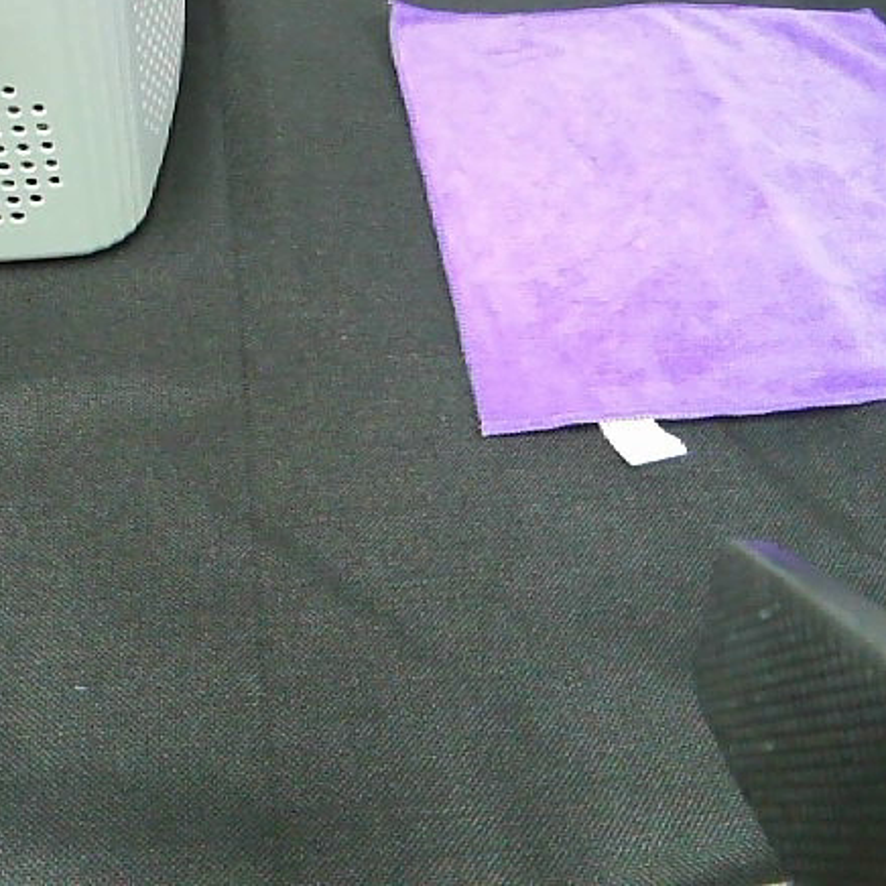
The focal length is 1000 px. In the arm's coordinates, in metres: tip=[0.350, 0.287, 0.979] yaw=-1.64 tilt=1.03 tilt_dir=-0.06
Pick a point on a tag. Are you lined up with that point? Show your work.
Tag: pixel (643, 444)
Spot straight below the gripper: below the image
Gap right in the image ≈ 0.149 m
Gap up in the image ≈ 0.187 m
Image right, in the arm's axes = (cos(yaw), sin(yaw)) = (cos(-1.64), sin(-1.64)) = (-0.069, -0.998)
Image up, in the arm's axes = (-sin(yaw), cos(yaw)) = (0.998, -0.069)
Move = gap right · image right + gap up · image up = 0.149 · (-0.069, -0.998) + 0.187 · (0.998, -0.069) = (0.176, -0.162) m
Target = tip + move = (0.350, 0.287) + (0.176, -0.162) = (0.526, 0.125) m
Length of the move = √(0.176² + (-0.162)²) = 0.239 m
Lined up (within 0.02 m)? 0.239 ≥ 0.02, so no
